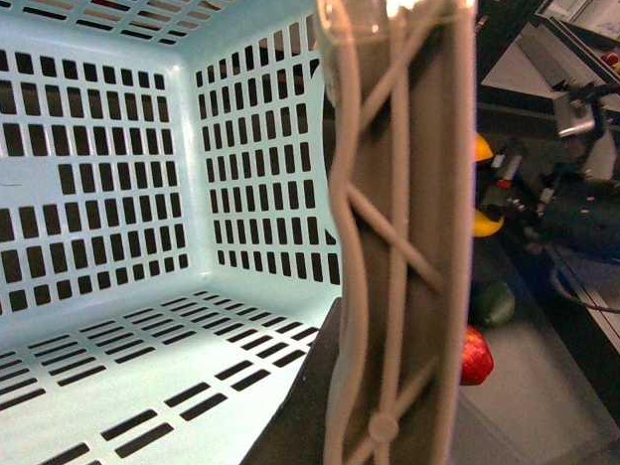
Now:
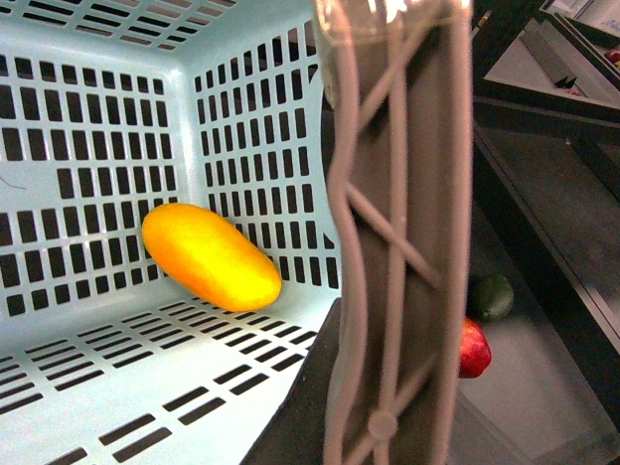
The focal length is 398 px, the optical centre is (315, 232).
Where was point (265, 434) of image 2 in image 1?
on the gripper
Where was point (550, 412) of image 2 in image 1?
[555, 418]
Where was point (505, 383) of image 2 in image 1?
[508, 388]
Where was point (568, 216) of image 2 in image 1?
hidden
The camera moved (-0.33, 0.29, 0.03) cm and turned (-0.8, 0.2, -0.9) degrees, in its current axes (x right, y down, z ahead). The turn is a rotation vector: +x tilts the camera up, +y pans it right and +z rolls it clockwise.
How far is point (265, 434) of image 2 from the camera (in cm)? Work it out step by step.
Match in image 1: it moves with the camera, so can't triangulate
Depth: about 6.5 cm
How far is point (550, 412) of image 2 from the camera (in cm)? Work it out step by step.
Match in image 1: (555, 418)
Lens distortion: small
With the camera's turn undone = (555, 418) rotated by (0.8, -0.2, 0.9) degrees = (549, 415)
Parallax in y = 415 - 412 = 3 px, too small to triangulate
Depth: about 59.3 cm
